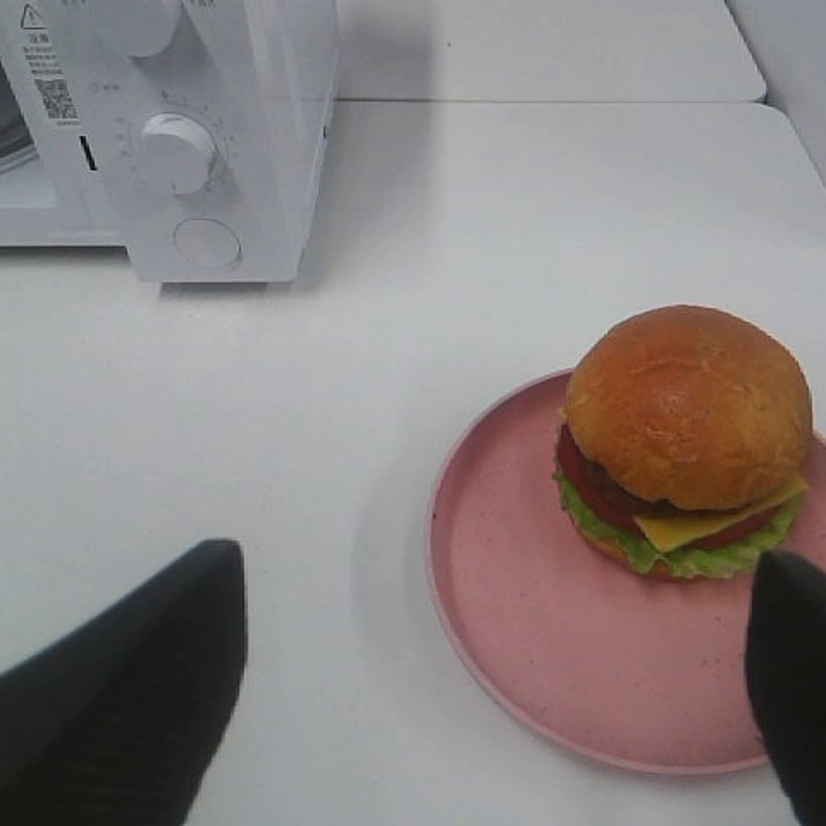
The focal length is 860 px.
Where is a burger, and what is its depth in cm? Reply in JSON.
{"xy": [684, 439], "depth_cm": 33.7}
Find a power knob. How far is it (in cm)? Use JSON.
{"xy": [174, 154], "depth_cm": 42.4}
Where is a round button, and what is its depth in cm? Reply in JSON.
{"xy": [205, 241], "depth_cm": 48.1}
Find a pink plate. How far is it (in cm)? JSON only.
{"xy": [618, 663], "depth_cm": 35.6}
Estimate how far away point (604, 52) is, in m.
0.74
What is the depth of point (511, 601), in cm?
37.3
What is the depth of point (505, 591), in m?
0.38
